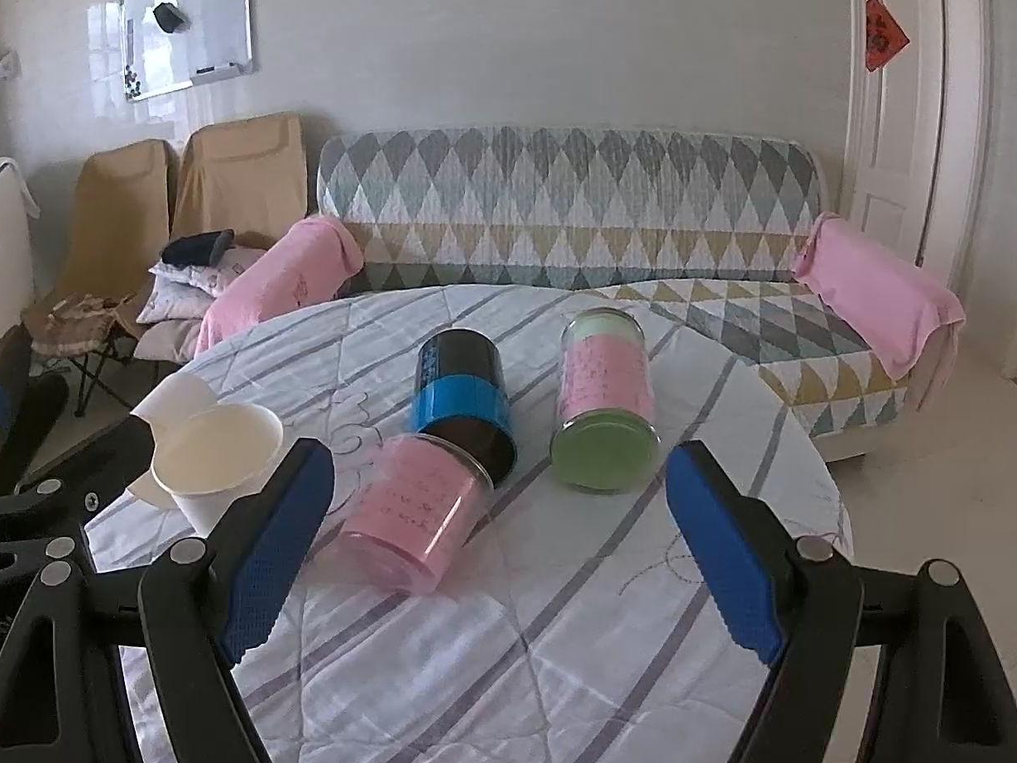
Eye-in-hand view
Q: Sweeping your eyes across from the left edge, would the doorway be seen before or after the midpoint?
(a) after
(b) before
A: (a)
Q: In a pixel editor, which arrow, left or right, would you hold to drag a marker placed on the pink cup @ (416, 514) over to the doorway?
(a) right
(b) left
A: (a)
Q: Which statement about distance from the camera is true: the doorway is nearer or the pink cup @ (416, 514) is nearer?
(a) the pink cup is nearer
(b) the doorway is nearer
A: (a)
